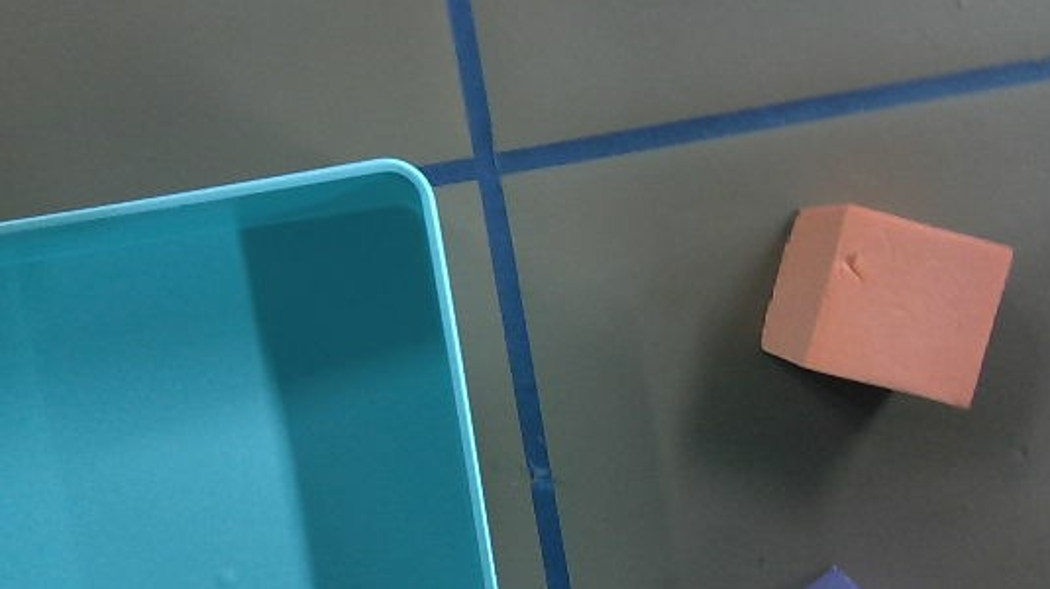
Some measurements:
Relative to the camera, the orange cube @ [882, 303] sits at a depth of 33.5 centimetres.
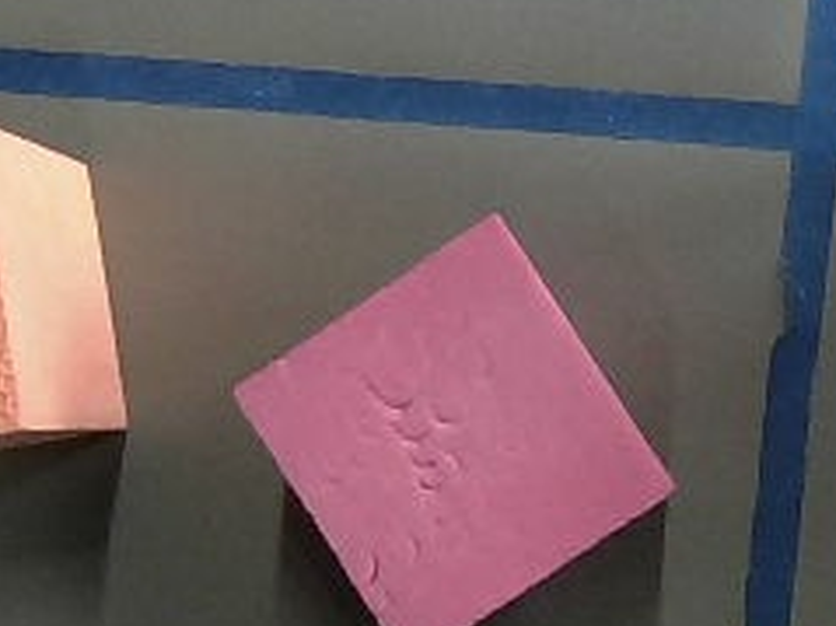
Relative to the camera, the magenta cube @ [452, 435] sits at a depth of 29.7 centimetres.
